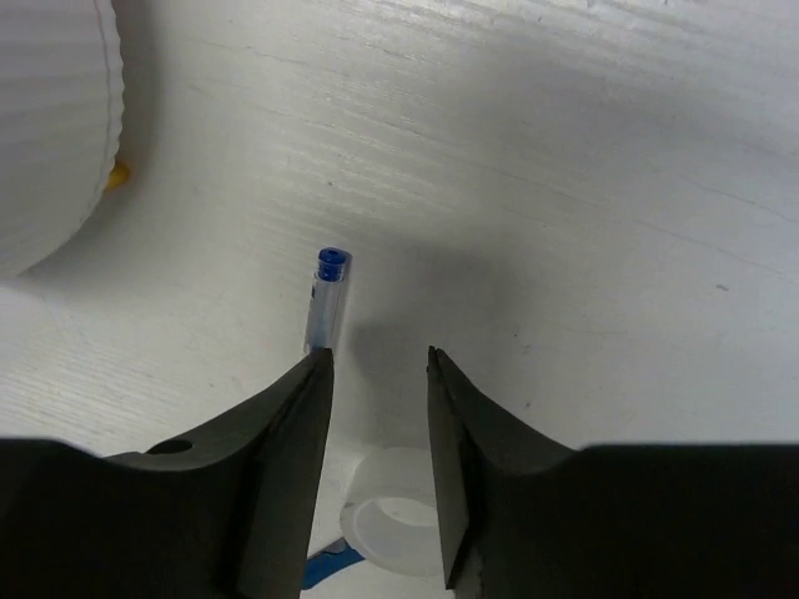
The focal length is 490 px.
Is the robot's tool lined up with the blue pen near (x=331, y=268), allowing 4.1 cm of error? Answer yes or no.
yes
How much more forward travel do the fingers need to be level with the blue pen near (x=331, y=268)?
Estimated 2.4 cm.
